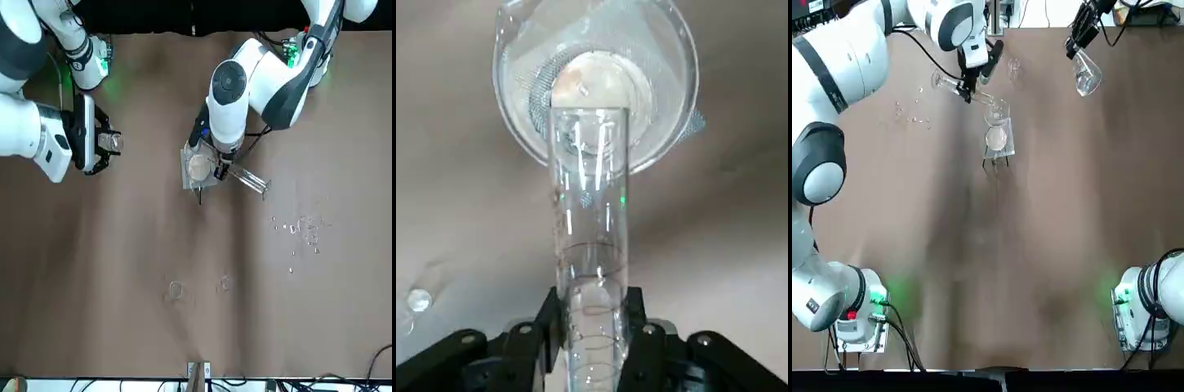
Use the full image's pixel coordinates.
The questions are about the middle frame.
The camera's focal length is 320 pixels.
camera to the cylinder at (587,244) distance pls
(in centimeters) 13.1 centimeters
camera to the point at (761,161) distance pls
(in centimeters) 39.6 centimeters
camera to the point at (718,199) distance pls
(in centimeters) 40.4 centimeters
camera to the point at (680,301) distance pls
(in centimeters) 42.8 centimeters
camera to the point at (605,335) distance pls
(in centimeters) 13.9 centimeters
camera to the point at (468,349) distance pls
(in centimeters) 10.1 centimeters
